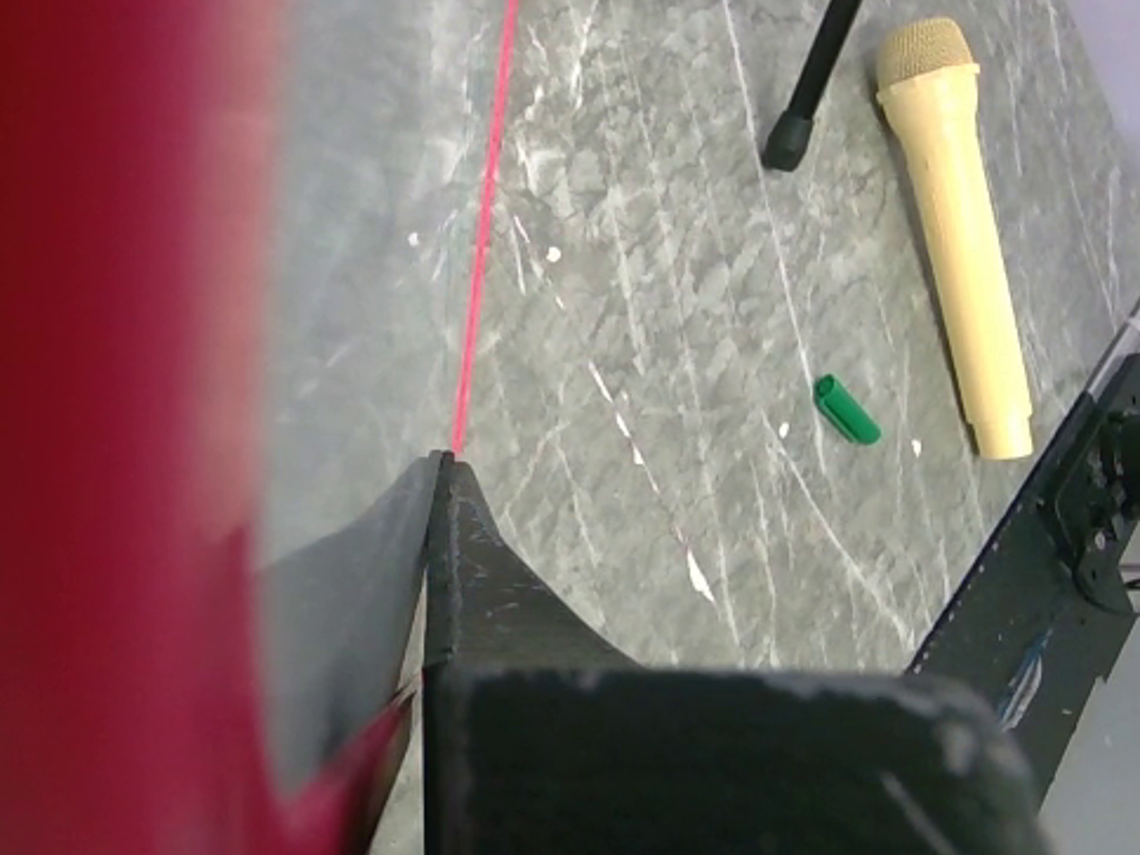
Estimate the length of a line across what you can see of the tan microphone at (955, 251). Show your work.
Physical span ≈ 23.2 cm
Edges: (919, 21), (988, 459)
Span in pixels = √((988 − 919)² + (459 − 21)²) = 443 px
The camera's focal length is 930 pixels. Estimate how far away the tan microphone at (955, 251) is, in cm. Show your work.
Distance = focal length × physical span / span in pixels = 930 × 23.2 / 443 = 48.7 cm
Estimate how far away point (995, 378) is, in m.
0.478
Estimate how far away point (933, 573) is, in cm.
45.6
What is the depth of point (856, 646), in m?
0.413
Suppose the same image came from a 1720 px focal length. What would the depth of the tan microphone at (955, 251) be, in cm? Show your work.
Distance = focal length × physical span / span in pixels = 1720 × 23.2 / 443 = 90.1 cm
